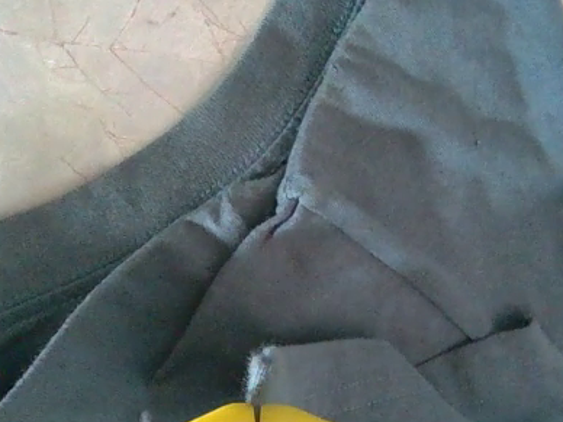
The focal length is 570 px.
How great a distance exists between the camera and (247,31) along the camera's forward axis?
0.576ft

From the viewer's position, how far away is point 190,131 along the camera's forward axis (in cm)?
17.2

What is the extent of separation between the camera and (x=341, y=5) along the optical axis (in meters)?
0.185

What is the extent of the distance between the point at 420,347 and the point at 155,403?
94 millimetres

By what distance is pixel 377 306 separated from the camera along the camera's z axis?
0.194 m

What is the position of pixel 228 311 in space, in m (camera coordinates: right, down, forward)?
(-0.016, 0.031, 0.173)

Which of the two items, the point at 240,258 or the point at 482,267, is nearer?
the point at 240,258

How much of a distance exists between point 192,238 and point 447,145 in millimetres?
95

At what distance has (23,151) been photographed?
0.155 m

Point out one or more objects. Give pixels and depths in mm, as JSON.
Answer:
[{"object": "ribbed collar", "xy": [161, 192], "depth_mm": 171}, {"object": "t-shirt", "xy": [451, 219], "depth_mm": 204}]

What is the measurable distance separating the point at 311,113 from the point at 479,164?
69 millimetres

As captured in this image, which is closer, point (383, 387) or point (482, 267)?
point (383, 387)

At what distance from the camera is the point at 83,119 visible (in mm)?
160

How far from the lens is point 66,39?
156 millimetres

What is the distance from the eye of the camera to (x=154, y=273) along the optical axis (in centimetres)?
16.7

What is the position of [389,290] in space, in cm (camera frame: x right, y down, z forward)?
(3.7, 2.7, 19.6)

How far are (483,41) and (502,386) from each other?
12.4cm

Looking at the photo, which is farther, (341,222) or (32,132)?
(341,222)
